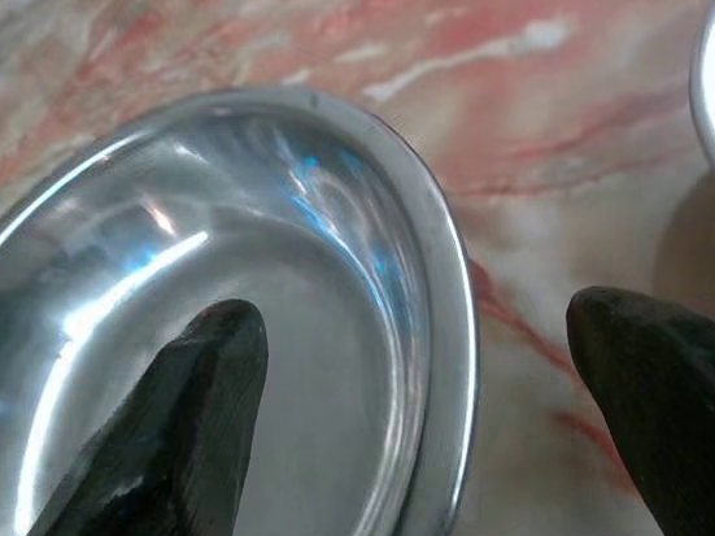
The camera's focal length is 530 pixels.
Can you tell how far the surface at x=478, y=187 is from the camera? Maybe 6.1 in.
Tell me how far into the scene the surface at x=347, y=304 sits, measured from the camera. It's 5.9 in away.
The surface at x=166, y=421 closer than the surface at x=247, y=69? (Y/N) Y
